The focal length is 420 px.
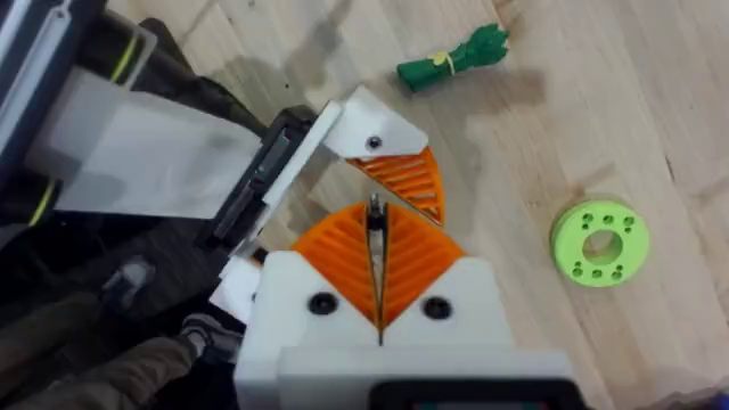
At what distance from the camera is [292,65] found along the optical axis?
1.358ft

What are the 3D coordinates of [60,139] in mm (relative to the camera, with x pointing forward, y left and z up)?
(149, 111, 21)

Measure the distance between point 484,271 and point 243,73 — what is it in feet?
1.162

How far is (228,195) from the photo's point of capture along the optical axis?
242 millimetres

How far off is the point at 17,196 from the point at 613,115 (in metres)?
0.444

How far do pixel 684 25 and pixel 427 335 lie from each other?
41.7cm

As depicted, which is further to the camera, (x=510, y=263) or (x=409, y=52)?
(x=510, y=263)

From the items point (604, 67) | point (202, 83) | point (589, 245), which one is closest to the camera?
point (202, 83)

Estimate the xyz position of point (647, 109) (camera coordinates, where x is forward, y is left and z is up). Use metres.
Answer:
(0.395, -0.264, 0.085)

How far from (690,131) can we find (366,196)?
31.9 cm

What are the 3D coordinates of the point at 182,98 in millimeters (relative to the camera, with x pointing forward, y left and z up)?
(244, 109, 59)

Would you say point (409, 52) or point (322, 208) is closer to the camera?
point (409, 52)

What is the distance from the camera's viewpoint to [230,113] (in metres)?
0.255

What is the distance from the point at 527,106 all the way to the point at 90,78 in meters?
0.363

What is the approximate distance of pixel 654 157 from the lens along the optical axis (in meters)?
0.405

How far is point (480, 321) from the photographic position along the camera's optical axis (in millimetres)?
127

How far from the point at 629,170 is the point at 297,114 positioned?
0.342 metres

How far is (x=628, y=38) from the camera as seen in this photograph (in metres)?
0.381

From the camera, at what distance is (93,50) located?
130 mm

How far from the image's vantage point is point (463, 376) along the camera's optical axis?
0.331 ft

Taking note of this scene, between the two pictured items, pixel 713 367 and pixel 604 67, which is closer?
pixel 604 67

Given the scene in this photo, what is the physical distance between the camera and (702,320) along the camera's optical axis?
441mm

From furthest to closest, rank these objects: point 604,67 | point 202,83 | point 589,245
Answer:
point 589,245 → point 604,67 → point 202,83
